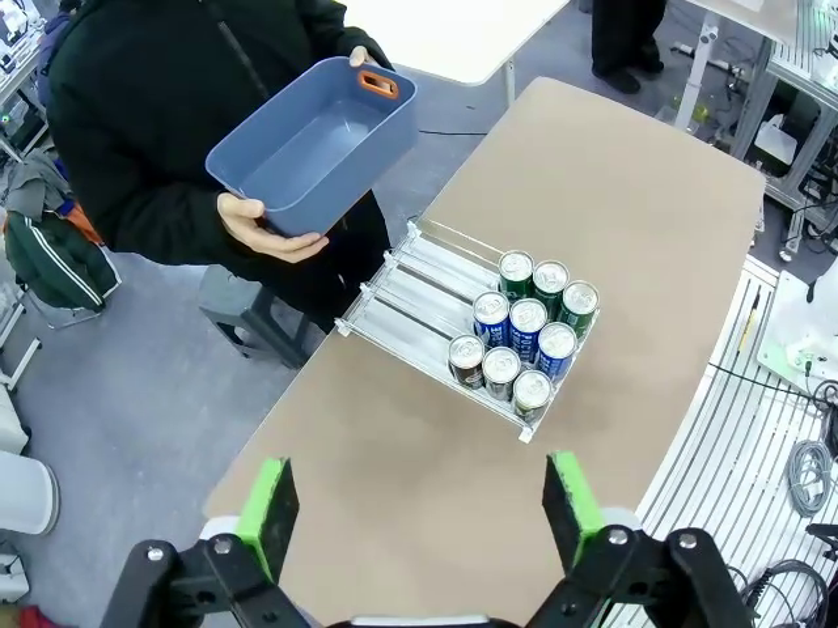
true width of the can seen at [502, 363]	1.8 inches
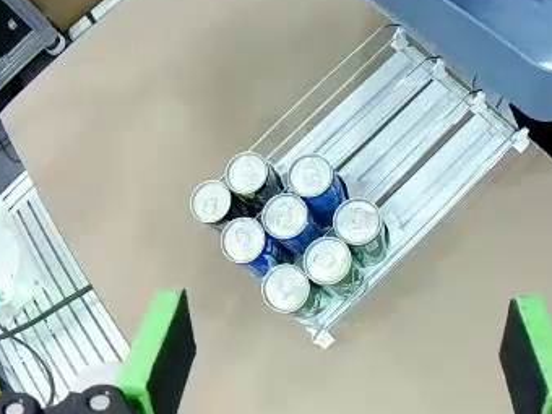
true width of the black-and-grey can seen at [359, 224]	1.8 inches
